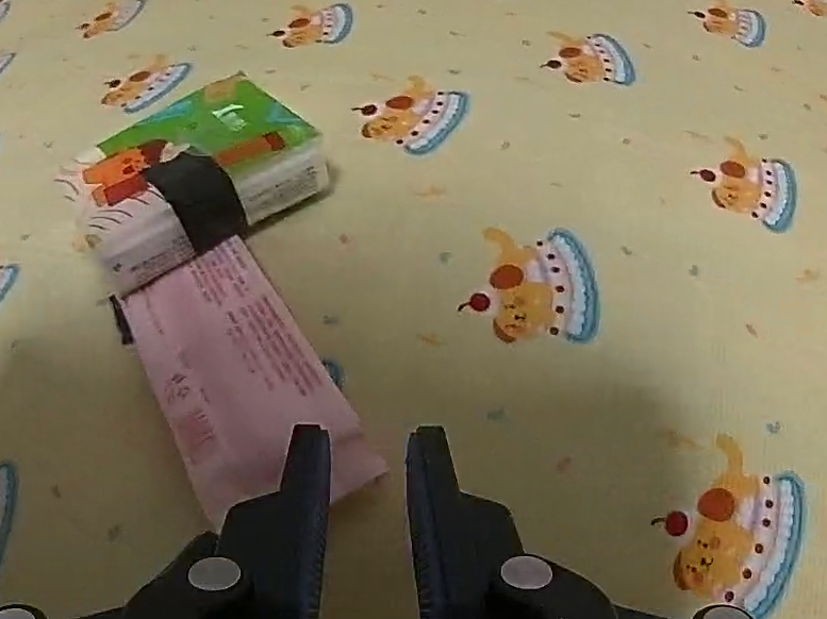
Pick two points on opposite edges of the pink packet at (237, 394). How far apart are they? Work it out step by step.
Actual size ≈ 3.9 cm
Edges: (172, 431), (314, 351)
Size in pixels = √((314 − 172)² + (431 − 351)²) = 163 px
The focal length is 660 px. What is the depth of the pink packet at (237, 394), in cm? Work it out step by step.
Distance = focal length × actual size / size in pixels = 660 × 3.9 / 163 = 15.8 cm
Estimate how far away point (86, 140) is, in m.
0.239
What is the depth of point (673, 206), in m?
0.184
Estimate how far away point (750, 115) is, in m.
0.208
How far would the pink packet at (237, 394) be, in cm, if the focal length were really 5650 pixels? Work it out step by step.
Distance = focal length × actual size / size in pixels = 5650 × 3.9 / 163 = 135.2 cm
